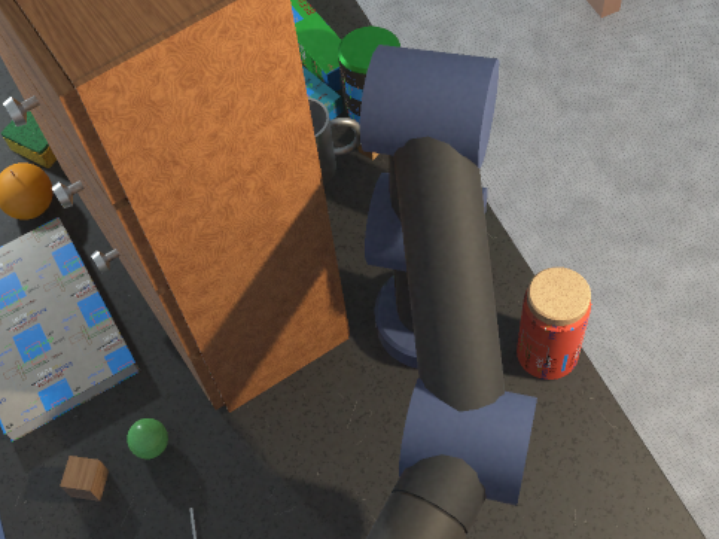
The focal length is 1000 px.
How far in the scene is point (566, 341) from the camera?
3.238 feet

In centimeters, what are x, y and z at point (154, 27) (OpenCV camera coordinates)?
(-13.4, -15.8, 64.6)

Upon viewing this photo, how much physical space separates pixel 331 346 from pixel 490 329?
31.6 cm

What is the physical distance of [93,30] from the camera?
2.130 ft

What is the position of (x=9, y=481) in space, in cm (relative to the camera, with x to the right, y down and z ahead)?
(-37.6, 22.9, 104.8)

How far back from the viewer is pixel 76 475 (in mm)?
1011

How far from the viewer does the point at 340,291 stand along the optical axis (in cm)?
101.7

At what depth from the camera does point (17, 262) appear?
116.7cm

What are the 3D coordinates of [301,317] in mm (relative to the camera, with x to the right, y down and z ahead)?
(-59, 49, 1011)

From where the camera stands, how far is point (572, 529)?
3.227 ft

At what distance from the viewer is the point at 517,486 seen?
0.790 meters

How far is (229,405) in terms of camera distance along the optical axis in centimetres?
106.1

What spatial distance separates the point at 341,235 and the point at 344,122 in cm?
13.1

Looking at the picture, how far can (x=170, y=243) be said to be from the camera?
796mm
